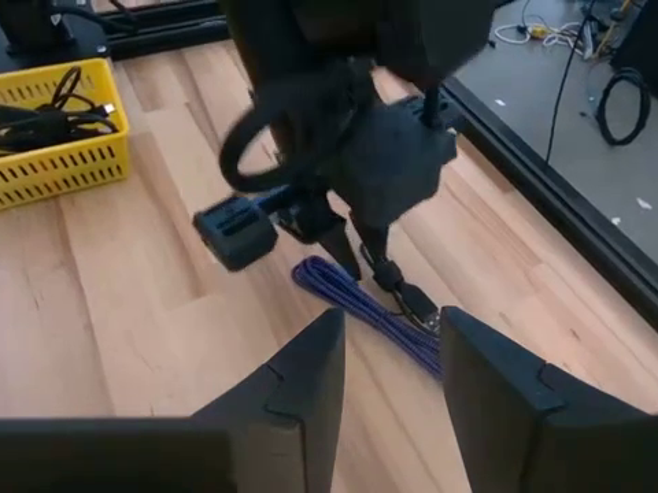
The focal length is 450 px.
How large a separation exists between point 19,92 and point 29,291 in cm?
18.8

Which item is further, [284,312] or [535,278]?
[535,278]

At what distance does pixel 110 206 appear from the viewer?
0.393 m

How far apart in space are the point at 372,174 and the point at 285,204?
69 millimetres

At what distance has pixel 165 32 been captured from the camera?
0.528m

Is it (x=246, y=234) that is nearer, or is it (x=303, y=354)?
(x=303, y=354)

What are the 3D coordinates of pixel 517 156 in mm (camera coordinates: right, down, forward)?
(188, -90, 434)

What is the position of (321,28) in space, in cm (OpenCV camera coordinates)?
(-0.3, -9.2, 18.9)

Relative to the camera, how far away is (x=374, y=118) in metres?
0.226

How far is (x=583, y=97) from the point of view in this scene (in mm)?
1970

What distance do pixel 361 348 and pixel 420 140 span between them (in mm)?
168

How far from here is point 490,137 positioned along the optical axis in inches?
17.77

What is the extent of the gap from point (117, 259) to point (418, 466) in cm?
27.2

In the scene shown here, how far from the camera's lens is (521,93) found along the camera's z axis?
6.461ft

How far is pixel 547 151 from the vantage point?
68.67 inches

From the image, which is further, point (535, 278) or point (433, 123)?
point (535, 278)

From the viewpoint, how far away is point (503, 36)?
225.5 centimetres
